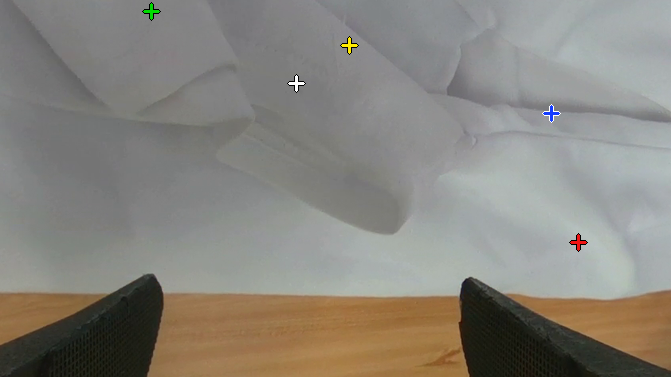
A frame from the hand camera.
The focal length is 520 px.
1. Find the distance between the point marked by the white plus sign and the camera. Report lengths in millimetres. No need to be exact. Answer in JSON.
{"result_mm": 170}
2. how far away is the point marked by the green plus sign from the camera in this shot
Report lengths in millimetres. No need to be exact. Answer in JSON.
{"result_mm": 154}
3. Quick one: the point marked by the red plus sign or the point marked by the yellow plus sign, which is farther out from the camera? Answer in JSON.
{"result": "point marked by the red plus sign"}
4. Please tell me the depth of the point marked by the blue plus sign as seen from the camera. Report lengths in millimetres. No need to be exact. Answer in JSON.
{"result_mm": 234}
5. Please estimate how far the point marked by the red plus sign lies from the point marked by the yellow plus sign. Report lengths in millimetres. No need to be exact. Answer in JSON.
{"result_mm": 155}
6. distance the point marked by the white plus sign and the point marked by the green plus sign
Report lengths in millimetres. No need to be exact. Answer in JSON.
{"result_mm": 49}
